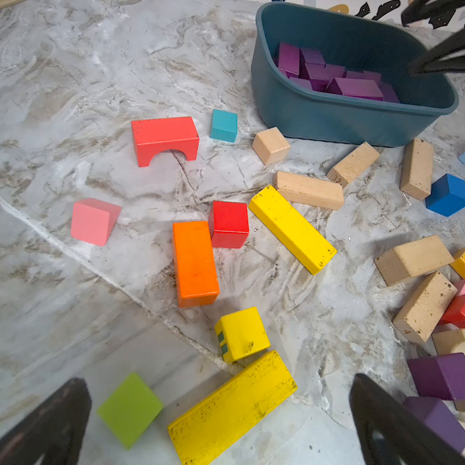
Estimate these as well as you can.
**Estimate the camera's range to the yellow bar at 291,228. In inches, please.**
9.4

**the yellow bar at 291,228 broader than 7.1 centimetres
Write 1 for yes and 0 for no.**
0

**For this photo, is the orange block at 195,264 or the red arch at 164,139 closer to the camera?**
orange block

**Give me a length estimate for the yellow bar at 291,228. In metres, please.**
0.085

